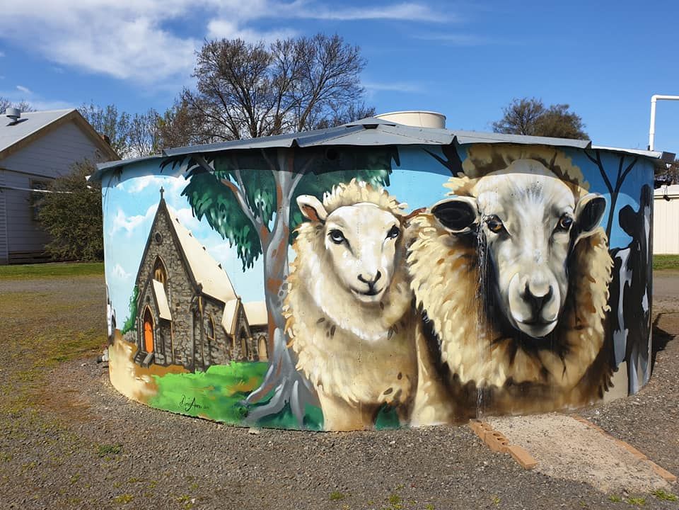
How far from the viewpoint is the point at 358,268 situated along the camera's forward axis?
15.8 feet

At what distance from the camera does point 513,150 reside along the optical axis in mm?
4906

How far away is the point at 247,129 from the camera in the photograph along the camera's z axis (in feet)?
110

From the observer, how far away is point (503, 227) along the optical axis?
4.95 meters

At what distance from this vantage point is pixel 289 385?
491cm

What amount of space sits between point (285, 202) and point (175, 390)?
2.26 metres

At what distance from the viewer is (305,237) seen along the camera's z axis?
4867 mm

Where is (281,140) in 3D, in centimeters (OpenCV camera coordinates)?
(-53, -104, 486)

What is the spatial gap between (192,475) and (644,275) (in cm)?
511

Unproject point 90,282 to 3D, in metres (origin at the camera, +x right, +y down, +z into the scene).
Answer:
(-8.95, 1.00, 19.17)

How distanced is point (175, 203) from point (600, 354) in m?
4.52

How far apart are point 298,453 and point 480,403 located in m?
1.76

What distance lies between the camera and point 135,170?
562cm

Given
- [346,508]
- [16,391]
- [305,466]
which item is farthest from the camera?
[16,391]

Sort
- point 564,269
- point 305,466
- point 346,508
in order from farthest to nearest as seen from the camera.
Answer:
point 564,269 → point 305,466 → point 346,508

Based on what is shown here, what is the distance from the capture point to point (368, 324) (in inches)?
190

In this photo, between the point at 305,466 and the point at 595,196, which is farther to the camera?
the point at 595,196

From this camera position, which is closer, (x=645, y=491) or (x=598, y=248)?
(x=645, y=491)

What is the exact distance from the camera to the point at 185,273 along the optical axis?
5309 millimetres

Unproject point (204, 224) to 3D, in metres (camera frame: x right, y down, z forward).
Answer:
(-1.30, -0.29, 5.12)

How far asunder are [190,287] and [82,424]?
1.75 m

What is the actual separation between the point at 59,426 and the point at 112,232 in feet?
6.86

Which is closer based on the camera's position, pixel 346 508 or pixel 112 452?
pixel 346 508
